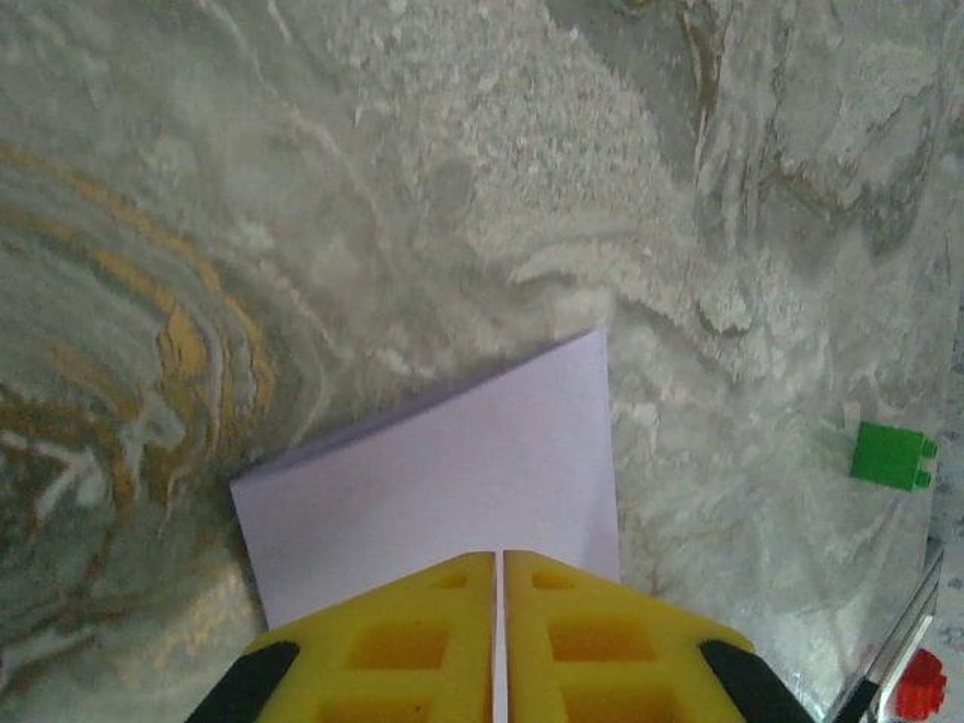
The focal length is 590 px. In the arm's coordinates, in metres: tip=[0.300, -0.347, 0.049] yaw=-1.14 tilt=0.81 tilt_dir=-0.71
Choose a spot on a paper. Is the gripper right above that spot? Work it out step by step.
Paper: pixel (497, 466)
Where the gripper would land: (384, 524)
Gap right in the image ≈ 0.030 m
Gap up in the image ≈ 0.005 m
Image right, in the arm's axes = (cos(yaw), sin(yaw)) = (cos(-1.14), sin(-1.14)) = (0.418, -0.909)
Image up, in the arm's axes = (-sin(yaw), cos(yaw)) = (0.909, 0.418)
Move = gap right × image right + gap up × image up = 0.030 × (0.418, -0.909) + 0.005 × (0.909, 0.418) = (0.017, -0.025) m
Target = tip + move = (0.300, -0.347) + (0.017, -0.025) = (0.317, -0.372) m
Length of the move = √(0.017² + (-0.025)²) = 0.030 m
Lined up (within 0.02 m)? 0.030 ≥ 0.02, so no
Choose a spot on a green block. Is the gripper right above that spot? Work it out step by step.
Green block: pixel (889, 455)
Where the gripper would land: (384, 524)
Gap right in the image ≈ 0.298 m
Gap up in the image ≈ -0.044 m (as if seen from straight overhead; perspective puts the point's pixel above the landing spot)
Image right, in the arm's axes = (cos(yaw), sin(yaw)) = (cos(-1.14), sin(-1.14)) = (0.418, -0.909)
Image up, in the arm's axes = (-sin(yaw), cos(yaw)) = (0.909, 0.418)
Move = gap right × image right + gap up × image up = 0.298 × (0.418, -0.909) + (-0.044) × (0.909, 0.418) = (0.085, -0.289) m
Target = tip + move = (0.300, -0.347) + (0.085, -0.289) = (0.385, -0.636) m
Length of the move = √(0.085² + (-0.289)²) = 0.301 m
Lined up (within 0.02 m)? 0.301 ≥ 0.02, so no
